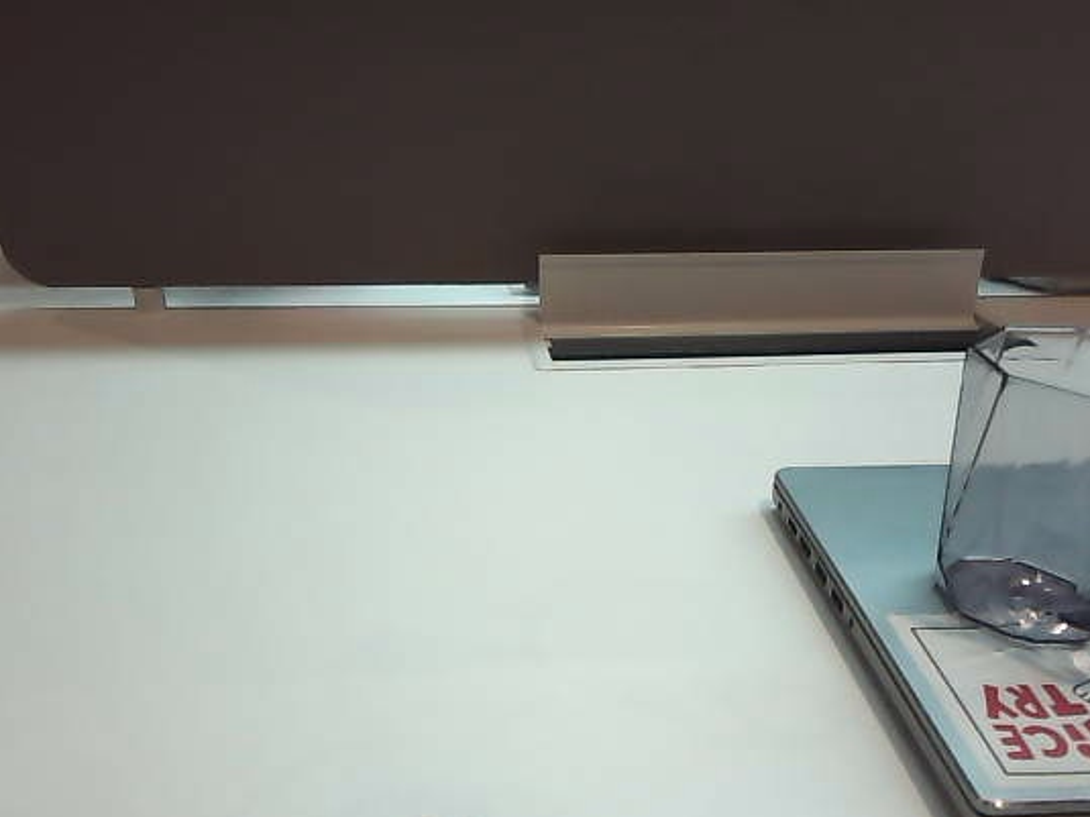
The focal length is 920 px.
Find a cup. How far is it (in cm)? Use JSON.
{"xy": [1060, 459], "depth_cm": 34.0}
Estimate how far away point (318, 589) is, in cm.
41.9
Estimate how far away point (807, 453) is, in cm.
55.1
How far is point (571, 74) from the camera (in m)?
0.698
